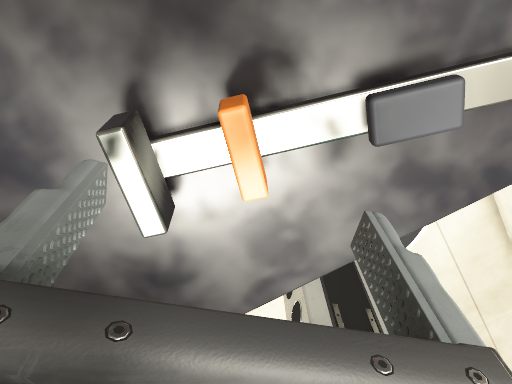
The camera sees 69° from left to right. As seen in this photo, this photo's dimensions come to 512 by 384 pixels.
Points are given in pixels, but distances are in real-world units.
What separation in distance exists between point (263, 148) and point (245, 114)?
35 millimetres

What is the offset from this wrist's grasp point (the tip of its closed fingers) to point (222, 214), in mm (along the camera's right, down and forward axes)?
(-12, 7, 67)

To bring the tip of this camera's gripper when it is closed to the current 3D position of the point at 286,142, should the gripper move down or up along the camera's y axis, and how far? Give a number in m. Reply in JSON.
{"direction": "up", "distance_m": 0.033}

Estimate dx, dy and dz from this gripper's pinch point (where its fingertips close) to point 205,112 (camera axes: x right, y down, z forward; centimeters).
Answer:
(-1.9, -4.9, 3.6)

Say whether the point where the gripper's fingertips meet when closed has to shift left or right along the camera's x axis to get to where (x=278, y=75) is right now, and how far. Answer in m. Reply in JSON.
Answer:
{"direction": "right", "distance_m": 0.020}

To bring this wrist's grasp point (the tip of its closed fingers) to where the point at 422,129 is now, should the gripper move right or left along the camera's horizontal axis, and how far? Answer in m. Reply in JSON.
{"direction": "right", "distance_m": 0.089}

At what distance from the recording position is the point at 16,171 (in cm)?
21.3

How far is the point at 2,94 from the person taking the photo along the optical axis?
0.632 feet

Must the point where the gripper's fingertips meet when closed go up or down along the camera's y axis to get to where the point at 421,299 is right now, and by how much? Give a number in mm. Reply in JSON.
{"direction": "down", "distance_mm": 27}

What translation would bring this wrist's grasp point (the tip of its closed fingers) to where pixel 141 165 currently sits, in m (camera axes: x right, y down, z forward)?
(-0.046, -0.019, 0.013)

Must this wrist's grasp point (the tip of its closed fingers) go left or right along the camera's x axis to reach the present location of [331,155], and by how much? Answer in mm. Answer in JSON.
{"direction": "right", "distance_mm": 51}

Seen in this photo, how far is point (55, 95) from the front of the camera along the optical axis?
0.19 m

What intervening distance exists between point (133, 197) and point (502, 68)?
0.634 feet

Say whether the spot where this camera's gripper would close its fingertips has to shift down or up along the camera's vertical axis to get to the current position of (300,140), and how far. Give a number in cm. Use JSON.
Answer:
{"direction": "up", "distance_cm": 3.4}

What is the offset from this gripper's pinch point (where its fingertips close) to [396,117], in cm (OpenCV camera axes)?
(7.5, -4.2, 1.4)

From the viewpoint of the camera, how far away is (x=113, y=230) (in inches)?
9.22

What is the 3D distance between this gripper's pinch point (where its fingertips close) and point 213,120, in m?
0.06

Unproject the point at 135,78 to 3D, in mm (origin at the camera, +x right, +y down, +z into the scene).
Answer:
(-61, -58, 191)

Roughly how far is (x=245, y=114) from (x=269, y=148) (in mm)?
36

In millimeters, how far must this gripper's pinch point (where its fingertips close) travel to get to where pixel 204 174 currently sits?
60
